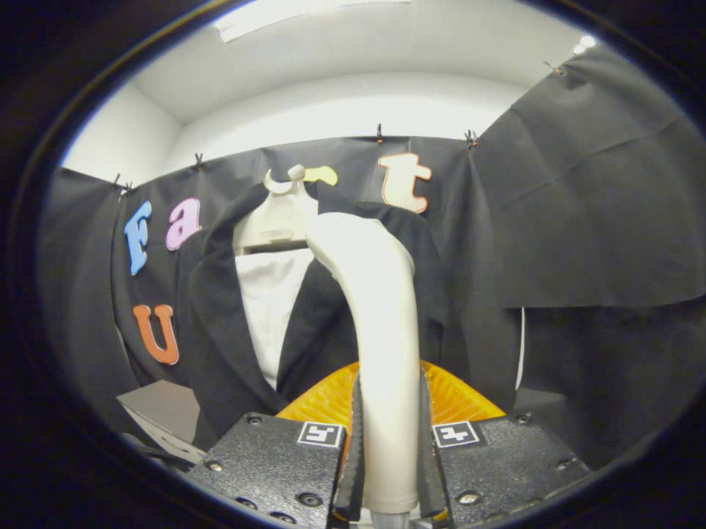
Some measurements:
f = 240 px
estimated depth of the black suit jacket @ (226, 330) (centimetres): 24.2
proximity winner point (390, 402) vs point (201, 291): point (390, 402)
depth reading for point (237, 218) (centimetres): 32.1
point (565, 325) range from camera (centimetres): 45.1
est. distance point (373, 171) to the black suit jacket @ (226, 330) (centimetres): 77.2
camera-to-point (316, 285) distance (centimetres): 25.7
